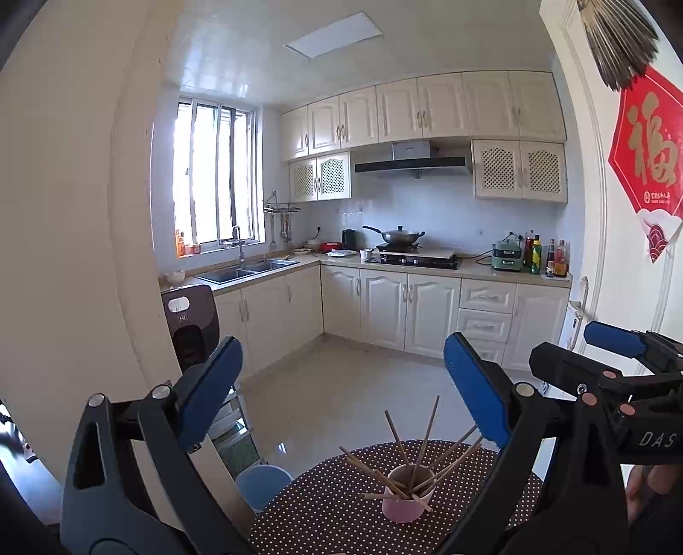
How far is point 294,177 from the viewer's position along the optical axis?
2684 mm

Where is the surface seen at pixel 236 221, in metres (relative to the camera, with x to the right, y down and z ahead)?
(-1.010, -0.387, 2.315)

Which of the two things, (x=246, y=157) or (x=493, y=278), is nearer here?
(x=493, y=278)

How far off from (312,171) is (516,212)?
1939 millimetres

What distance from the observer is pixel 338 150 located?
7.423ft

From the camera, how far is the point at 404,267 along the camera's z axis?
1.920m

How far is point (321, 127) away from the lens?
2.262 metres

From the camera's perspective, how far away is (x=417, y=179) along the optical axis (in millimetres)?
2207

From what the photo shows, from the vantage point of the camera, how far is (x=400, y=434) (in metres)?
1.222

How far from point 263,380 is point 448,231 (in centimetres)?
194.0

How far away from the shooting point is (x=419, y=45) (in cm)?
123.6

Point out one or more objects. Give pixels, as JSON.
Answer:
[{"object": "dark polka-dot cloth", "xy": [333, 512]}, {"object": "pink cup", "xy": [406, 505]}, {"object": "blue stool", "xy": [263, 483]}]

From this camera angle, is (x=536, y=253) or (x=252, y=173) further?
(x=252, y=173)

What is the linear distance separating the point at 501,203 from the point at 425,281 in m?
0.935

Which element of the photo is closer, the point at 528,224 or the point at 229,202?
the point at 528,224

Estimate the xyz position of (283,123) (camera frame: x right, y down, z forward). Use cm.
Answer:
(-65.3, -150.3, 251.2)

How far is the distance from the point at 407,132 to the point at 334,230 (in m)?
1.340

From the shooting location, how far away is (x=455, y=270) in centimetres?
176.2
